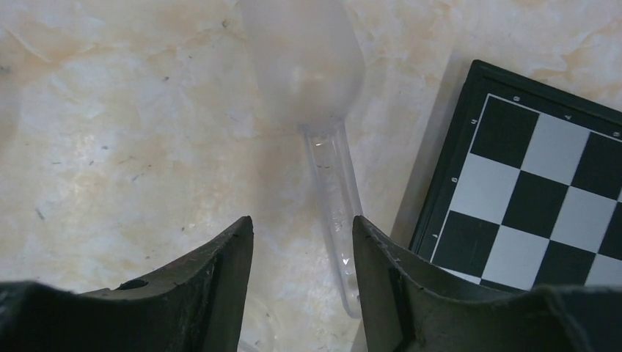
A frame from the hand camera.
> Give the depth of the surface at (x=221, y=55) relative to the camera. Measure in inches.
It's 7.4 inches away.
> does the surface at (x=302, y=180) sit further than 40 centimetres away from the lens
no
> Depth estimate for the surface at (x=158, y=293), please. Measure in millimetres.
I'd estimate 61 millimetres.
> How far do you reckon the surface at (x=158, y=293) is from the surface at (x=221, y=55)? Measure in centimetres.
Estimated: 16.0 centimetres.
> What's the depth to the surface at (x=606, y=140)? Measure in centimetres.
Approximately 19.6 centimetres.
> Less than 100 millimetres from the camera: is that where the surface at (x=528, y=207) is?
no
